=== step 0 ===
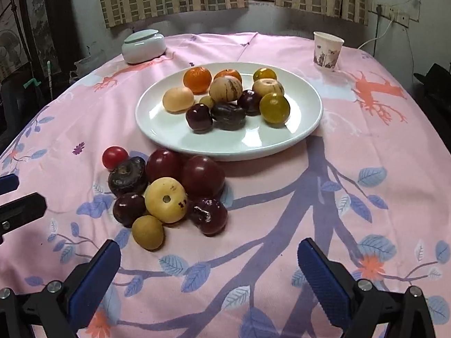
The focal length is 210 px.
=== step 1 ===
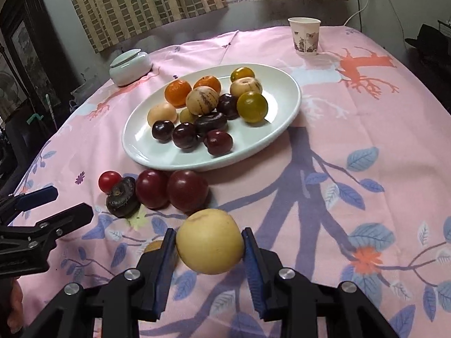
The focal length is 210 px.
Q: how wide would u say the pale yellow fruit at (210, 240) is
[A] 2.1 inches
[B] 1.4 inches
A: B
